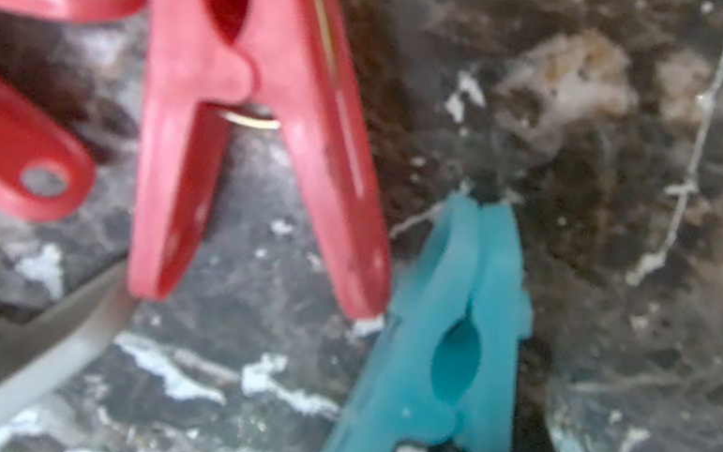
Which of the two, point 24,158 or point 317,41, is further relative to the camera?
point 24,158

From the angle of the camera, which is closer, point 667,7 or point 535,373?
point 667,7

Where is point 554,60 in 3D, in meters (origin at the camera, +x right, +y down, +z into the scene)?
(0.023, -0.018, 0.070)

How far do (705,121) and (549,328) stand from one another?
0.115 feet

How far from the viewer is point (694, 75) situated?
0.066 meters

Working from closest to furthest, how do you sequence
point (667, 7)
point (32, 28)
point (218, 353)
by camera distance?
point (667, 7) < point (32, 28) < point (218, 353)

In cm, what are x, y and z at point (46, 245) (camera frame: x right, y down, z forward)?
(-4.2, 0.1, 10.1)

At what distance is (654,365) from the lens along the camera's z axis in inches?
3.51

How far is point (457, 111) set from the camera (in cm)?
7.6

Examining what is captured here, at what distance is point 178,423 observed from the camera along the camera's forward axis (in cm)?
11.4

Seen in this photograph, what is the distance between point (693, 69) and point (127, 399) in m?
0.096

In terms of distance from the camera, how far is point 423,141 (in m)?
0.079

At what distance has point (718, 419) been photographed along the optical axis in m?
0.092

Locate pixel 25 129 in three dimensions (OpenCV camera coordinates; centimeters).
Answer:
(-4.0, -1.2, 8.6)

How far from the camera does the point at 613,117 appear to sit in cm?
7.2

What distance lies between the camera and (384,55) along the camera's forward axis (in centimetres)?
7.5

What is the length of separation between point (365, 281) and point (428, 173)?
1.5cm

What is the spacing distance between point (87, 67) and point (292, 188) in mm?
29

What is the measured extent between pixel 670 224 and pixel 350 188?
1.62 inches

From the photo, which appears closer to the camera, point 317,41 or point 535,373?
point 317,41

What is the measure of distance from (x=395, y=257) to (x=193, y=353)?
3.6 centimetres

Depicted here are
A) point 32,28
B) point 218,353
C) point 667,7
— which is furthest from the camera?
point 218,353

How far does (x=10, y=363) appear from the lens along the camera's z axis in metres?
0.100
